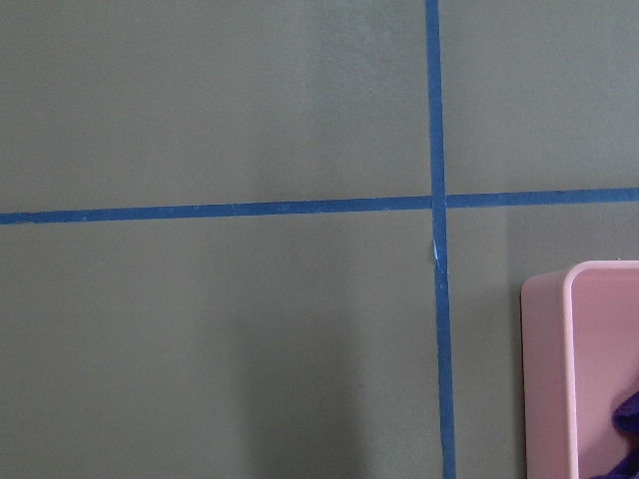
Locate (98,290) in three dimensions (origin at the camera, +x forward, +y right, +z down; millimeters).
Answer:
(382, -184, 44)

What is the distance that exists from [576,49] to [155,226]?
359 millimetres

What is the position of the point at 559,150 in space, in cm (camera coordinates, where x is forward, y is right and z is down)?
(34.8, 18.0, -6.6)

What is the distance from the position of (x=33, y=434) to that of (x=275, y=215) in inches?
10.66

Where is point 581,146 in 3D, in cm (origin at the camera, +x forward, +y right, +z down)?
(34.7, 19.6, -6.9)

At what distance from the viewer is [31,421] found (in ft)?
1.25

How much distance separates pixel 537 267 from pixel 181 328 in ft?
0.92

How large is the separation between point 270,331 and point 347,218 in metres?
0.11

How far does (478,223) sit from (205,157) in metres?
0.22

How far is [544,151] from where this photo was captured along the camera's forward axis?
349mm

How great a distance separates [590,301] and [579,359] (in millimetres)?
43

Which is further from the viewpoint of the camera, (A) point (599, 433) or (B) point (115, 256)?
(B) point (115, 256)

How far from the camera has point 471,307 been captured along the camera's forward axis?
348 millimetres

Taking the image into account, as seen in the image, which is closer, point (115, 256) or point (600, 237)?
point (600, 237)

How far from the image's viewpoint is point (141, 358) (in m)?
0.37

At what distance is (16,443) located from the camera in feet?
1.25

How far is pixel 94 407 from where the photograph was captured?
376mm

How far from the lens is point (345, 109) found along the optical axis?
0.37 metres

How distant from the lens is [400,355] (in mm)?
352

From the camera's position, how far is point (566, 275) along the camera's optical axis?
0.800 ft

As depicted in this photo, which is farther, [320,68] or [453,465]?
[320,68]
